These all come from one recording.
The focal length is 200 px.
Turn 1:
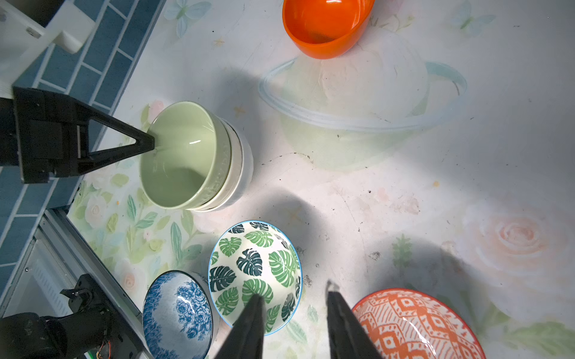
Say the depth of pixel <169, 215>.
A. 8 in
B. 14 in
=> B
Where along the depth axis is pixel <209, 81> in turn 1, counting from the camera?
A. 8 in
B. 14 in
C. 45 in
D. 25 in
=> B
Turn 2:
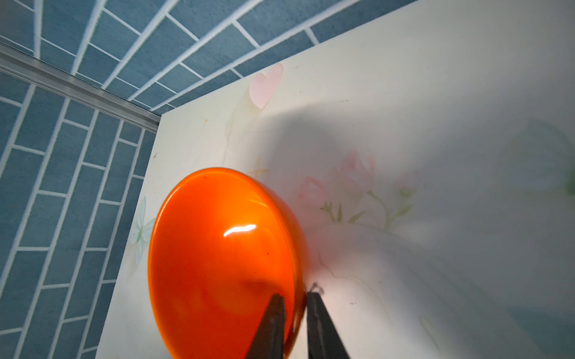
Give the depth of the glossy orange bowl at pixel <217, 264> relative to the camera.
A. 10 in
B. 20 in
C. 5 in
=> C
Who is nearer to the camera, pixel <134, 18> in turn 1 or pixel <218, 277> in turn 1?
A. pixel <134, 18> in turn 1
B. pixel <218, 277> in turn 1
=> B
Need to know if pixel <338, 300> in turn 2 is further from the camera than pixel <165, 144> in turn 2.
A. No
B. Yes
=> A
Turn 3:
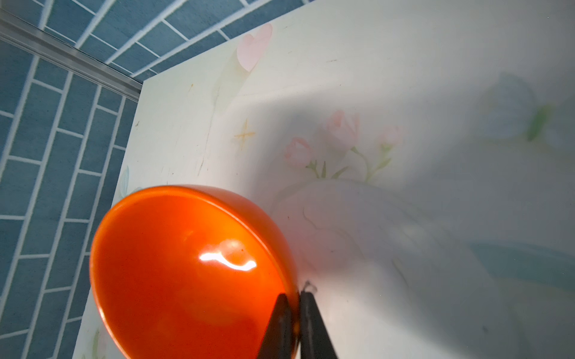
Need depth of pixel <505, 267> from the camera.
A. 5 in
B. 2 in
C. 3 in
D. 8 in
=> C
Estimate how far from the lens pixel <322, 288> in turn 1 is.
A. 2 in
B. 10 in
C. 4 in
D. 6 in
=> B
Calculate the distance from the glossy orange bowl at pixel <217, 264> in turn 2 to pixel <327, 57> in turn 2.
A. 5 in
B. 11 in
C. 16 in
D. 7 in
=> D
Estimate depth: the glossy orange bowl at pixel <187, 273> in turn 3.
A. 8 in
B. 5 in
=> B
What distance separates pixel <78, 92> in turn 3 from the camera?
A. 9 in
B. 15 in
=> B
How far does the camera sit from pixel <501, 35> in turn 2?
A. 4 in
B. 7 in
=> A
